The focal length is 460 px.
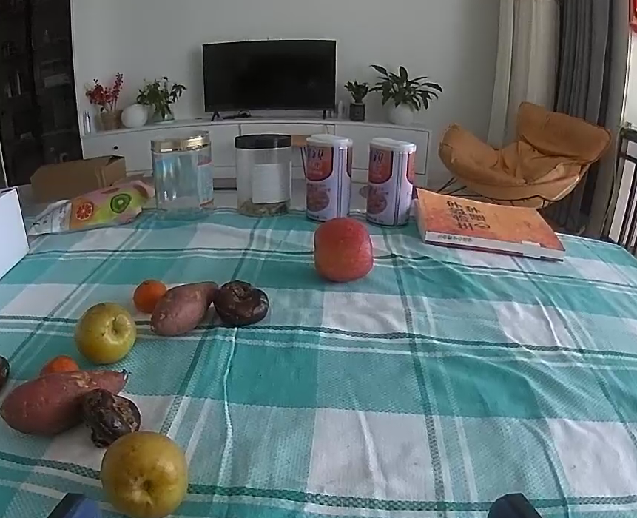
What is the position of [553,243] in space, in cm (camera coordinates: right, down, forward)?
(32.6, -3.7, 57.9)

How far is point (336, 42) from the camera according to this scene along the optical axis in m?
2.781

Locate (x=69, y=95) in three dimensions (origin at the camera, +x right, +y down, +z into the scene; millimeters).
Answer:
(-1760, -1306, 2862)

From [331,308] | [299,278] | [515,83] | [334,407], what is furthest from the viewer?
[515,83]

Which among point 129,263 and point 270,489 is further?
point 129,263

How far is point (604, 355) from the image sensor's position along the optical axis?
1.219 ft

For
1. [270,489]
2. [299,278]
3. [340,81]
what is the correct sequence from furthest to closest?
[340,81] > [299,278] > [270,489]

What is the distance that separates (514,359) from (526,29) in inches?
107.81

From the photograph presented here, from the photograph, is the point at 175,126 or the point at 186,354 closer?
the point at 186,354

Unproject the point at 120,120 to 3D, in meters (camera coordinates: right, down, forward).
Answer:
(-1.395, -1.077, 3.005)

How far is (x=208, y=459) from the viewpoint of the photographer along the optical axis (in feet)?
0.817

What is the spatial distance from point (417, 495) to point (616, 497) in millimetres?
141

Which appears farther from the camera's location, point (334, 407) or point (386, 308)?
point (386, 308)

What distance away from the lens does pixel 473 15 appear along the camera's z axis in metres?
2.640

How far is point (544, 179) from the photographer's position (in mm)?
1730

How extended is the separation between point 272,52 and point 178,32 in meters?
0.670

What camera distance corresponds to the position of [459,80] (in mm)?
2817

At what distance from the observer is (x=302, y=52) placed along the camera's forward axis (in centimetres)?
280.9

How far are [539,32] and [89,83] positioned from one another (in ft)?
9.747

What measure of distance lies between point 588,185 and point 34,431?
273.6cm

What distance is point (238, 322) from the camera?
0.384m

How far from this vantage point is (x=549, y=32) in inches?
90.98
